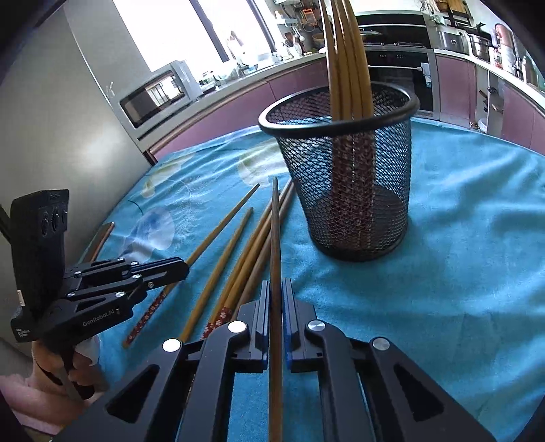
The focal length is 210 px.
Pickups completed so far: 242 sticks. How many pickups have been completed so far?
242 sticks

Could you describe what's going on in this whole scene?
A black gripper reaches over a table with a shiny blue covering, where several thin wooden sticks lie beside a dark mesh holder with more sticks in it. A kitchen with a counter and appliances is in the background, and someone's hand is visible at the left.

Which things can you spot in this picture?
I can see wooden sticks, a black mesh holder, a blue table covering, a black gripper, a hand, a microwave and a kitchen counter.

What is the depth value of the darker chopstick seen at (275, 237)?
The camera is 150 millimetres from the darker chopstick seen at (275, 237).

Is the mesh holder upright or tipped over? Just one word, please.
Upright

